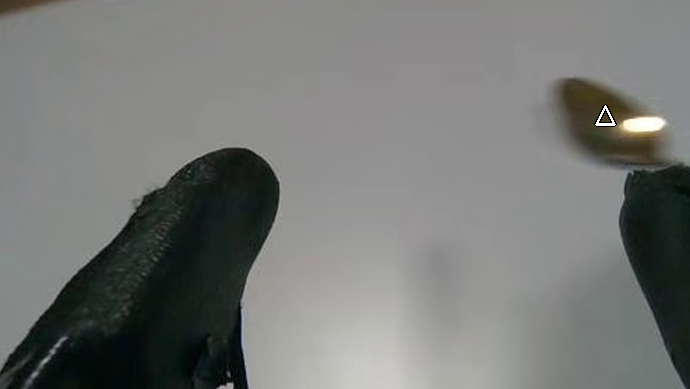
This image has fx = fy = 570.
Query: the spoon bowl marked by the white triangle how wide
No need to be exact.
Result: Around 1 inch.
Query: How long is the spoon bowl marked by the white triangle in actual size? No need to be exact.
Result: Around 2 inches.
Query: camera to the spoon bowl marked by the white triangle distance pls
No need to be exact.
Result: Around 9 inches.
